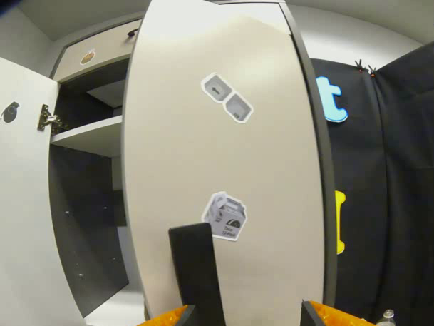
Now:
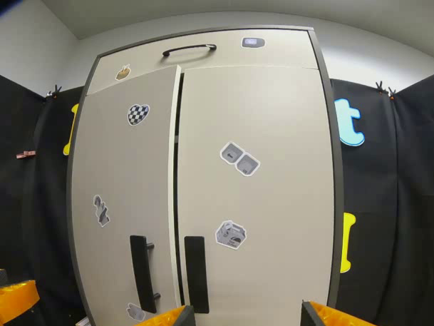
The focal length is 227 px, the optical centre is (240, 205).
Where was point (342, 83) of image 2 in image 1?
[321, 62]
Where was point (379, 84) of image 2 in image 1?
[358, 62]
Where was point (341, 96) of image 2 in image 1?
[321, 74]
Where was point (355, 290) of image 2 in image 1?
[353, 272]
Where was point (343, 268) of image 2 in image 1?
[339, 249]
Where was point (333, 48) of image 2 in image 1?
[309, 29]
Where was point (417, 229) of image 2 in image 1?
[411, 205]
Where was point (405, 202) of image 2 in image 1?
[395, 178]
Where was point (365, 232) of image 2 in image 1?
[356, 210]
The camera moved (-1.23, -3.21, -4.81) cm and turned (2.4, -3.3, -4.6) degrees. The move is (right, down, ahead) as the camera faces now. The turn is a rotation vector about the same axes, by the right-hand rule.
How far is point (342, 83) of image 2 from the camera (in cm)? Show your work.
Match in image 1: (321, 62)
Lens distortion: too large to triangulate
Estimated depth ≈ 100.8 cm
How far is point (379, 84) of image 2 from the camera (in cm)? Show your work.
Match in image 1: (358, 62)
Lens distortion: too large to triangulate
Estimated depth ≈ 102.3 cm
